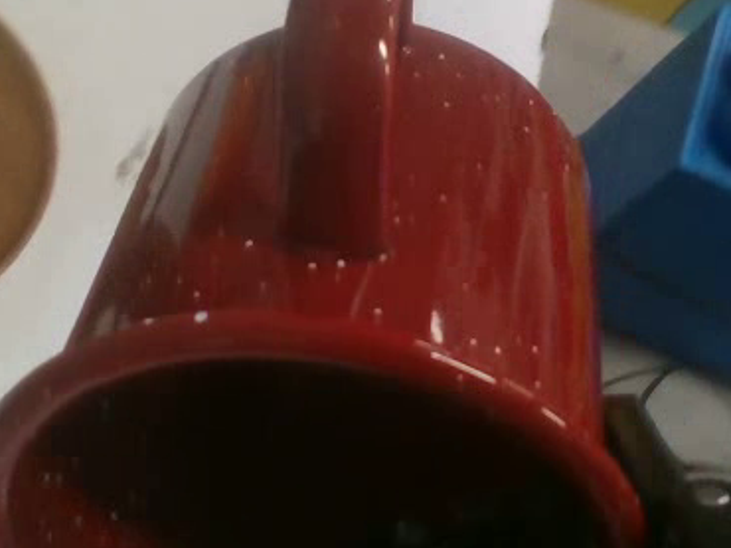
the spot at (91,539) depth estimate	18.5cm
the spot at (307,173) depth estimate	13.4cm
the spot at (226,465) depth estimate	20.5cm
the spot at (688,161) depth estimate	84.6cm
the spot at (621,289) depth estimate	104.0cm
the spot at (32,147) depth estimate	43.3cm
